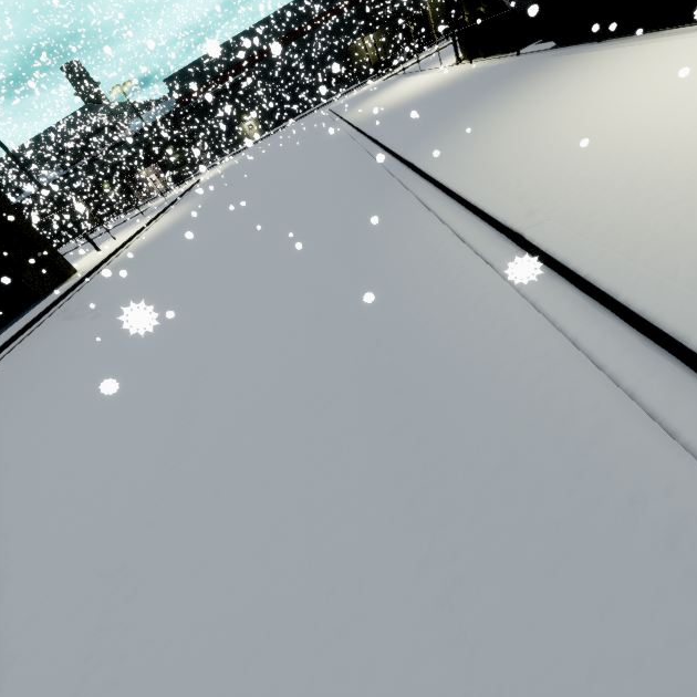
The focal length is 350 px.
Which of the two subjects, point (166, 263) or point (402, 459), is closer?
point (402, 459)

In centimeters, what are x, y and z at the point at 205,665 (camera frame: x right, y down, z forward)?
(-95, 209, 235)

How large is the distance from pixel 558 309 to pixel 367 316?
2171 mm

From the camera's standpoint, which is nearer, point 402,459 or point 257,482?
point 402,459

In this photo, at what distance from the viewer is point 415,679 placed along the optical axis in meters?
1.87

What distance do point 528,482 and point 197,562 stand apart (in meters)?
2.67

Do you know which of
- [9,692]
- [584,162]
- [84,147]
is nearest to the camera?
[9,692]

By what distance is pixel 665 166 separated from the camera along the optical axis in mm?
3876

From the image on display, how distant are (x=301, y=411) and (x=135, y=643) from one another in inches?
86.7

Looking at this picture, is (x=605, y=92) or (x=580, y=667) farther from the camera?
(x=605, y=92)

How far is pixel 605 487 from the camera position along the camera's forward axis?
2.14 meters

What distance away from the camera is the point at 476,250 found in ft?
15.1

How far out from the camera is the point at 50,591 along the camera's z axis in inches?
134

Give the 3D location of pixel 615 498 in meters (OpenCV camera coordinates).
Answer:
(1.57, 0.88, 2.08)

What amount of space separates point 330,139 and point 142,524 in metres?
20.5

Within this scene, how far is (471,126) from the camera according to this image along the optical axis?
8359 mm

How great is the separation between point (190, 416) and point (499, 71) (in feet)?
48.2

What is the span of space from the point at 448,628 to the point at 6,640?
13.0ft

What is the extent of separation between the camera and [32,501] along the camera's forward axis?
186 inches

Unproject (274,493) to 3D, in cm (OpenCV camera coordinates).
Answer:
(-66, 130, 316)

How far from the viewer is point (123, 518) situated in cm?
376

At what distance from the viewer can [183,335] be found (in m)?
6.91

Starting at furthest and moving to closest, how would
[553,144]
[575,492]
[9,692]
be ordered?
[553,144] → [9,692] → [575,492]
